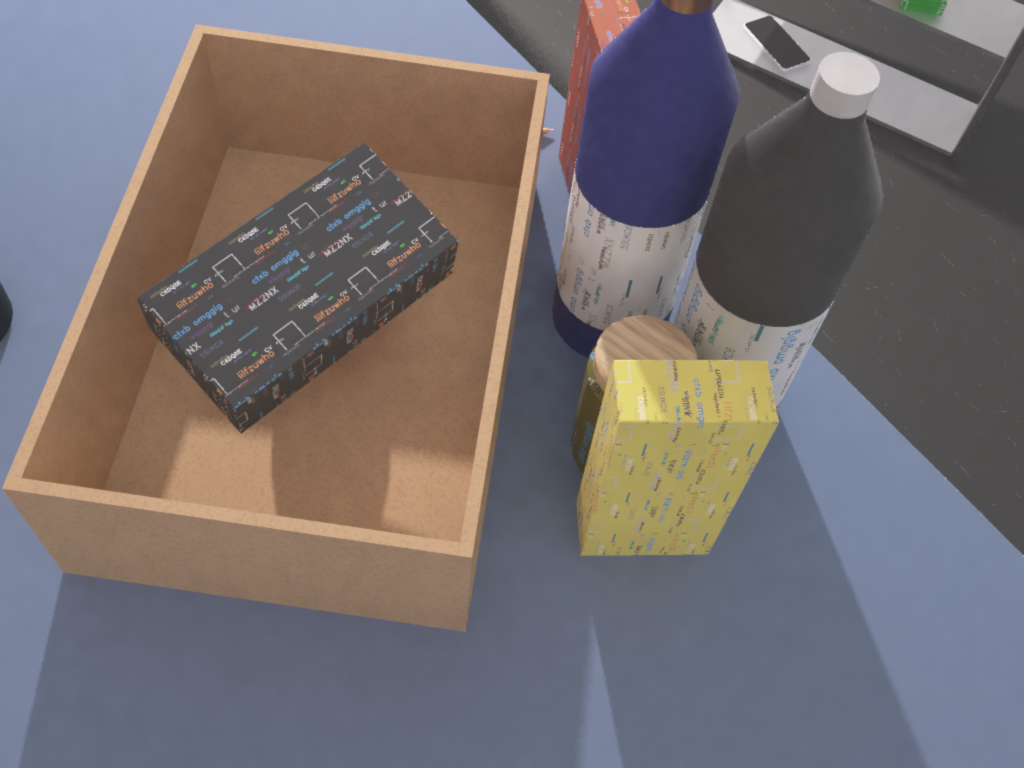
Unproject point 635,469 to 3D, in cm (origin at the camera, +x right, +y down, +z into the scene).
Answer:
(7.0, 4.9, 63.5)

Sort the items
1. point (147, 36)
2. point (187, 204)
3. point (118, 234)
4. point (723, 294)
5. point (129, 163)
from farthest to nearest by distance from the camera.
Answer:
1. point (147, 36)
2. point (129, 163)
3. point (187, 204)
4. point (118, 234)
5. point (723, 294)

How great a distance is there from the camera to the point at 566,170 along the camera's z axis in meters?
0.904

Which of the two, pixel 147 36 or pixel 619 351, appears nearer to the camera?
pixel 619 351

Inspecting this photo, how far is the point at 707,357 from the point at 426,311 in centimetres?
23.0

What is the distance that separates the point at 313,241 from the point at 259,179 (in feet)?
0.718

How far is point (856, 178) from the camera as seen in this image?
57.8 centimetres

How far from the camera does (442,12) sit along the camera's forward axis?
39.80 inches

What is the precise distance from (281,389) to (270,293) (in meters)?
0.059

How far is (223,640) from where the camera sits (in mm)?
695

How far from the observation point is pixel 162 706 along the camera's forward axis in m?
0.671

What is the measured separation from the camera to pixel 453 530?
740 mm

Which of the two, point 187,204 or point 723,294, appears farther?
point 187,204

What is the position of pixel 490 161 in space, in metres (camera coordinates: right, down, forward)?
(-0.017, -0.176, 0.880)

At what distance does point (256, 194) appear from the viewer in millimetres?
881

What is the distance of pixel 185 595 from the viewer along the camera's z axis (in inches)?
27.89

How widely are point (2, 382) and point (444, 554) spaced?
377mm
